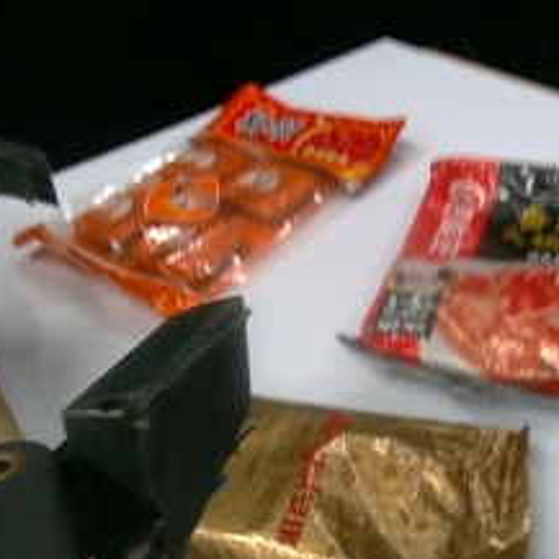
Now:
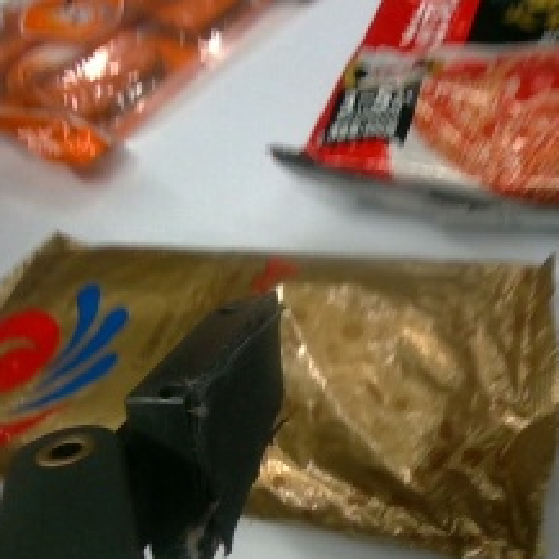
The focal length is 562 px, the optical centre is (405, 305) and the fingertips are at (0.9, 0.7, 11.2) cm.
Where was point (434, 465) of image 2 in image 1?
out of view
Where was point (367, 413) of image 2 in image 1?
[399, 531]
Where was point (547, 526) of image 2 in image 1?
out of view
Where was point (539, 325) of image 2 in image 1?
[517, 475]
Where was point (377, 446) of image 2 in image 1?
[405, 554]
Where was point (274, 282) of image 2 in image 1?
[337, 432]
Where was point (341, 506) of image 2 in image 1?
out of view
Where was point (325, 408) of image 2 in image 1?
[371, 525]
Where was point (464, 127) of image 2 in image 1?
[471, 330]
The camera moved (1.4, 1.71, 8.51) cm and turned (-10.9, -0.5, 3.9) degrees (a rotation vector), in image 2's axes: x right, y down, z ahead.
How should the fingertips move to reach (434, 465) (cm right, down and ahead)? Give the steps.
In image 1: out of view, so can't triangulate
Depth ≈ 13.9 cm
Right of the camera = (x - centre x) * depth / focal length = (434 - 405) * 13.9 / 562 = 0.7 cm
Down from the camera = (y - centre y) * depth / focal length = (465 - 305) * 13.9 / 562 = 4.0 cm
Offset = (right, down, depth) - fingertips = (0.7, 4.0, 13.9) - (0.9, 0.7, 11.2) = (-0.2, 3.3, 2.7) cm
Between the fingers? no
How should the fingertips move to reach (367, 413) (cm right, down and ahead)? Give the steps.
In image 1: (399, 531)
Lens distortion: small
Corrected for the turn = (399, 531) rotated by (10.9, 0.5, -3.9) degrees = (415, 414)
Shift in x = 415 - 367 = 48 px
Pixels from centre = 415 - 405 = 10 px
Depth = (focal length * move right - pixels from centre * move ahead) / shift = (562 * 1.4 - 10 * 8.51) / 48 = (786.8 - 85.1) / 48 = 701.7 / 48 = 14.6 cm
Right of the camera = (x - centre x) * depth / focal length = (367 - 405) * 14.6 / 562 = -1.0 cm
Down from the camera = (y - centre y) * depth / focal length = (413 - 305) * 14.6 / 562 = 2.8 cm
Offset = (right, down, depth) - fingertips = (-1.0, 2.8, 14.6) - (0.9, 0.7, 11.2) = (-1.9, 2.1, 3.4) cm
Between the fingers? no
